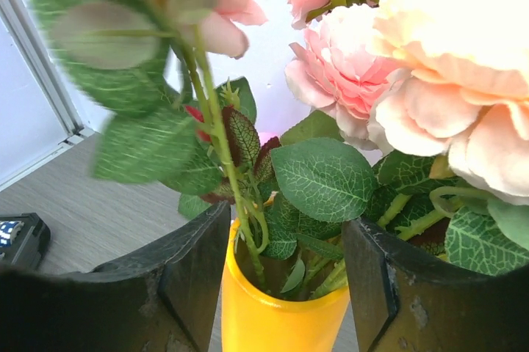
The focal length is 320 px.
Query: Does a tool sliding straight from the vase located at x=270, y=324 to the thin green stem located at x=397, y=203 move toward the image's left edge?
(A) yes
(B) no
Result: B
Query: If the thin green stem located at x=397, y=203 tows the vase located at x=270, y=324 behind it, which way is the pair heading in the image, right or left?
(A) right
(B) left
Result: A
